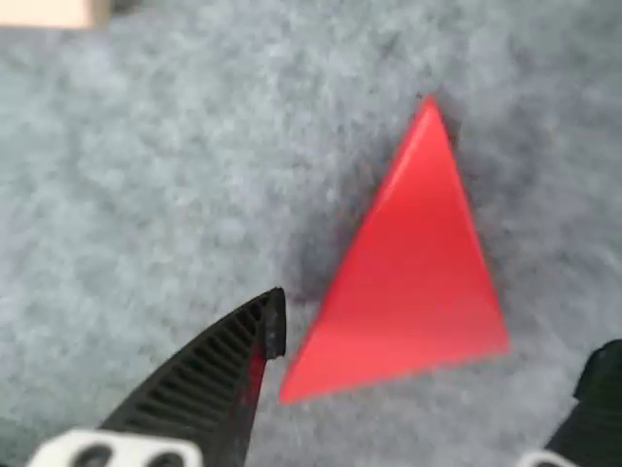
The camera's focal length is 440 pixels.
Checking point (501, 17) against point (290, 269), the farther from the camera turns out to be point (290, 269).
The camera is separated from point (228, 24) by 89 millimetres.
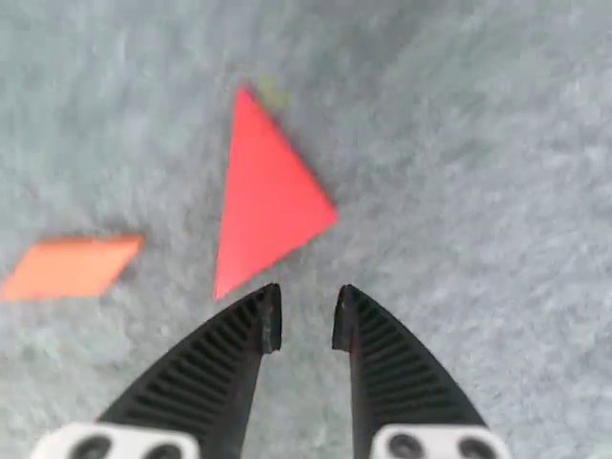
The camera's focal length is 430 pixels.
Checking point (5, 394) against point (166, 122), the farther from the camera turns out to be point (5, 394).
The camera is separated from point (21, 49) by 176 millimetres.
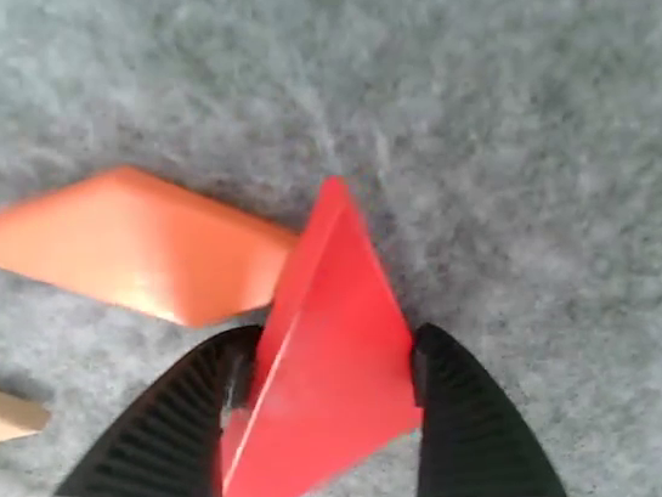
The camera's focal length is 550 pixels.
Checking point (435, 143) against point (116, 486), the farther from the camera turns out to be point (435, 143).
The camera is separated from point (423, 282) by 119 millimetres.
